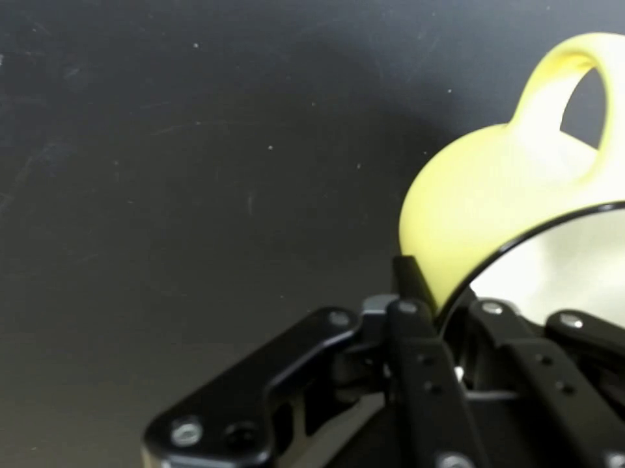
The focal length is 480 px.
[request] Looking at this photo, what's the depth of the spot at pixel (19,363) in inches?
[reply] It's 12.5 inches away.
[request] Does the camera see the spot at pixel (295,339) from a shorter distance than the spot at pixel (462,350)? True or false?
[reply] true
[request] Where along the depth axis is the spot at pixel (129,125), counting from the camera in inches?
[reply] Estimated at 9.3 inches.
